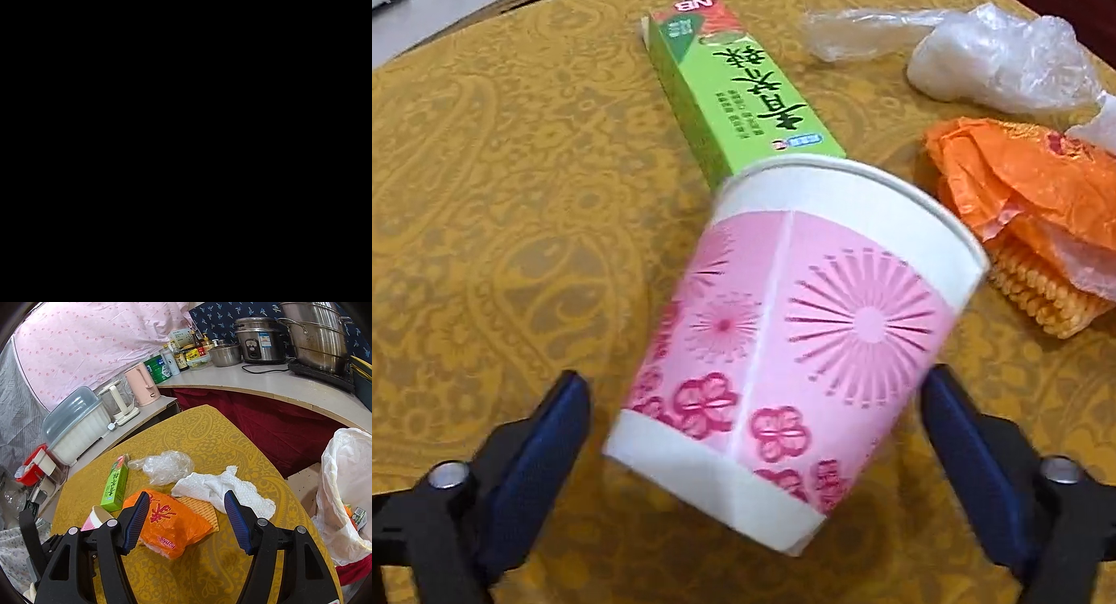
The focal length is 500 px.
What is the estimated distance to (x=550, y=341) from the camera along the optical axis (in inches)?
6.10

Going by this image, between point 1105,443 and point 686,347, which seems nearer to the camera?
point 686,347

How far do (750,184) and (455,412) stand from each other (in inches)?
4.68

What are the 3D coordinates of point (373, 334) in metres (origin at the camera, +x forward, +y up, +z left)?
(0.155, -0.018, 0.145)

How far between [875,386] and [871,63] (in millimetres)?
203

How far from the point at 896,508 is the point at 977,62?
176mm

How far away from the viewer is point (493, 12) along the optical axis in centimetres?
36.9

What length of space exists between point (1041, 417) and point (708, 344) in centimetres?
11.2

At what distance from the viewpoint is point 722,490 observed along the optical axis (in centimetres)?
9.3

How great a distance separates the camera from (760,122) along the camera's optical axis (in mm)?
164

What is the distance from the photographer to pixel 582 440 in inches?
4.33

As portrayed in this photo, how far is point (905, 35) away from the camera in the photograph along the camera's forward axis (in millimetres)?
195

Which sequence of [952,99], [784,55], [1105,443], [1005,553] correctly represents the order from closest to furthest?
[1005,553]
[1105,443]
[952,99]
[784,55]

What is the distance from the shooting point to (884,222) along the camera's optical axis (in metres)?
0.107

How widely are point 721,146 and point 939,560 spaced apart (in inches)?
5.73

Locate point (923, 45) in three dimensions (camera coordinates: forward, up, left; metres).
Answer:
(0.192, 0.114, -0.082)

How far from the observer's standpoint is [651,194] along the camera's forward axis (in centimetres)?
18.8

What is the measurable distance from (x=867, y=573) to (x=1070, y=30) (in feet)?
0.824

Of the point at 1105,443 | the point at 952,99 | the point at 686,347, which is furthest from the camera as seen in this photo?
the point at 952,99

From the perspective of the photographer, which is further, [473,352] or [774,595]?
[473,352]

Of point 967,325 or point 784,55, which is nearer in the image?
point 967,325

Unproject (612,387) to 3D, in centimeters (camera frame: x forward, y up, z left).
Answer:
(14.7, -2.7, 4.0)

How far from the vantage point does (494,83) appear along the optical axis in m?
0.239
